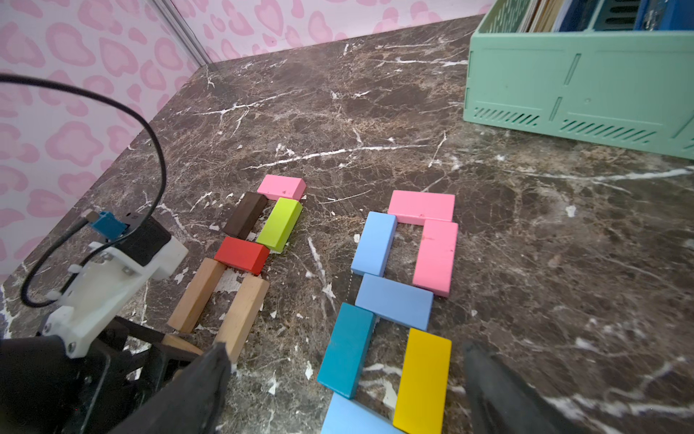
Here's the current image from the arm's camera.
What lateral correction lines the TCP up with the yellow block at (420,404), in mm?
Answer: Right: 51 millimeters.
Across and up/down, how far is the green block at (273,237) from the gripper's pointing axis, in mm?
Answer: Left: 83 millimeters, then down: 56 millimeters.
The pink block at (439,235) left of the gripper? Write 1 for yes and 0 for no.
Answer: 0
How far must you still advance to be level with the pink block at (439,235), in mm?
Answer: Approx. 127 millimeters.
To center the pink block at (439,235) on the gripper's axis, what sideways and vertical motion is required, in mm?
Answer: Right: 84 millimeters, then down: 23 millimeters.
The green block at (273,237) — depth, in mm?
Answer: Approx. 279 millimeters.
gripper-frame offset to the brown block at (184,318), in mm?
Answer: Left: 174 millimeters, then down: 120 millimeters, then forward: 125 millimeters.
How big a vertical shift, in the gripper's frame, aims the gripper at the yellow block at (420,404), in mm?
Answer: Down: 91 millimeters.
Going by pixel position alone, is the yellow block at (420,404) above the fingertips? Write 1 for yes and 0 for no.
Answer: 0.
